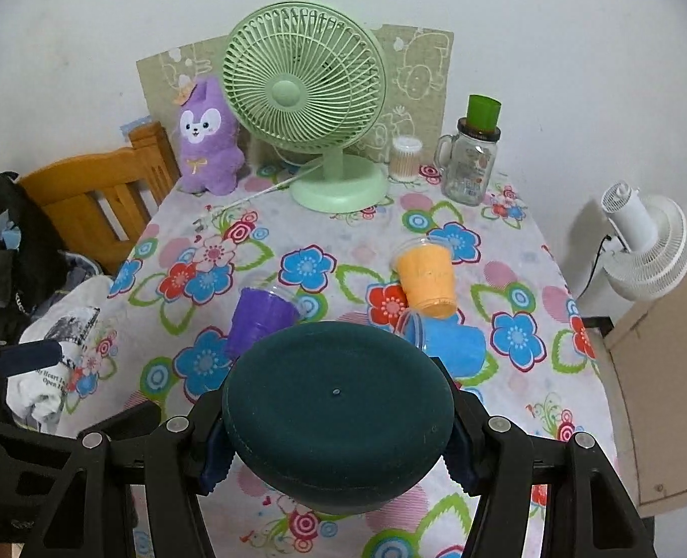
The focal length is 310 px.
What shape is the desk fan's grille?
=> The desk fan's grille is round.
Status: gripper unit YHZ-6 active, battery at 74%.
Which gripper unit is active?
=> The active gripper unit is YHZ-6.
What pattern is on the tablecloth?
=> The tablecloth has a colorful floral pattern with circles and leaves.
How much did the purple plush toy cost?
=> I can't tell the plush toy's price from the photo.
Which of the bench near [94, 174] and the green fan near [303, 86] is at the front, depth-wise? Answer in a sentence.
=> The green fan is nearer.
